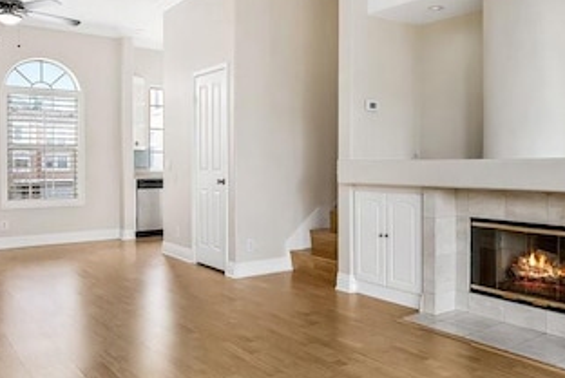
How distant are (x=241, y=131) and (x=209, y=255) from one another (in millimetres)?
1570

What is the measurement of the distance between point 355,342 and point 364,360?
35cm

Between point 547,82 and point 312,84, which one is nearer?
point 547,82

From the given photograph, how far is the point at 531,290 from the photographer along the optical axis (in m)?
3.67

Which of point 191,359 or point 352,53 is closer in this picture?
point 191,359

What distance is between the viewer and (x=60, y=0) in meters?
7.44

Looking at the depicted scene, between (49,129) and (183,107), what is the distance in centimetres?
277

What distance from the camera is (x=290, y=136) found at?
6131mm

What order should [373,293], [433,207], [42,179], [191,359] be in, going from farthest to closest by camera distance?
[42,179] > [373,293] > [433,207] > [191,359]

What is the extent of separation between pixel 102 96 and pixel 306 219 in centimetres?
446

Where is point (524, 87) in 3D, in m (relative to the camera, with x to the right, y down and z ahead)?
(1.75, -0.74, 3.69)

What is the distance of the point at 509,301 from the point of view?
376 cm

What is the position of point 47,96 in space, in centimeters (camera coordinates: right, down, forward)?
(-337, -136, 865)

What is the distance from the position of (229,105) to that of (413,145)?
2016 millimetres

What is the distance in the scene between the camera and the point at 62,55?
872 cm

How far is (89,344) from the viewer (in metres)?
3.83

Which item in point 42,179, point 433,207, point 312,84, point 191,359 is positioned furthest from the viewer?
point 42,179

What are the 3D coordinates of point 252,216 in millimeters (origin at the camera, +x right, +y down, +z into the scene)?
(-284, 292, 5923)

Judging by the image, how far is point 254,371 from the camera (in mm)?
3160

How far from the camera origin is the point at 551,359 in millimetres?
3050

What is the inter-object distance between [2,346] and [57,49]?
5899 mm

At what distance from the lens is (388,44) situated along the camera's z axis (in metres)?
5.20

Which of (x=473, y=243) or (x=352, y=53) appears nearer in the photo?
(x=473, y=243)
